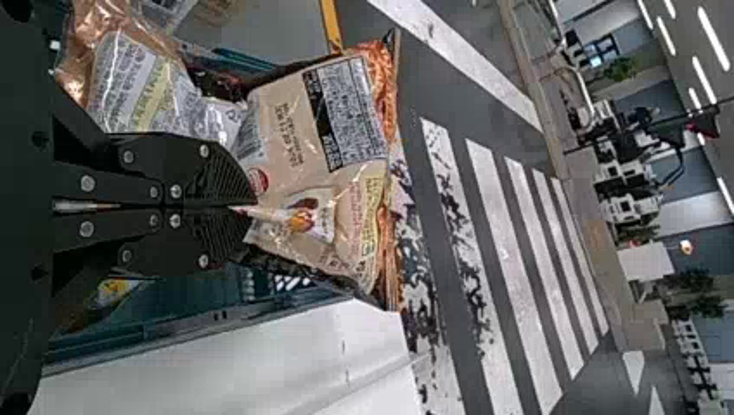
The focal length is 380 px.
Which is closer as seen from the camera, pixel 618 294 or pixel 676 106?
pixel 618 294

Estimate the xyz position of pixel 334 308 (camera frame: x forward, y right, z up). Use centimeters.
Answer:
(50.8, -4.4, -14.0)

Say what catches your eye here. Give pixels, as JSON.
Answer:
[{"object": "beige snack bag", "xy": [298, 128]}]

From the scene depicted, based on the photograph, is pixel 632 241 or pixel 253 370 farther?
pixel 632 241

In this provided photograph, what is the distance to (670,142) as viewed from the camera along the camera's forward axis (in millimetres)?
5136

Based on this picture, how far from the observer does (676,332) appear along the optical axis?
1160.4cm

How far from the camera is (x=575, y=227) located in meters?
5.59

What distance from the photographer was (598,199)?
758.3 cm

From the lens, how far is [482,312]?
247.9 cm

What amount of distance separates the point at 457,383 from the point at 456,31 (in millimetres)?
3478

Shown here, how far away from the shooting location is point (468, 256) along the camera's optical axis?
257.1 centimetres

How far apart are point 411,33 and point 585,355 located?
12.321 ft

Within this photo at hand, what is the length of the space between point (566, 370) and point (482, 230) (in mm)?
1690

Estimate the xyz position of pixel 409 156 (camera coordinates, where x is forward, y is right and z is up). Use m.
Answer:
(2.368, 0.266, 0.311)

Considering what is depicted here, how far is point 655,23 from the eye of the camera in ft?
35.81

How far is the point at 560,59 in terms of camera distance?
6565 mm

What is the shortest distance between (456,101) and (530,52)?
4146mm

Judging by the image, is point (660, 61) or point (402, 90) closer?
point (402, 90)
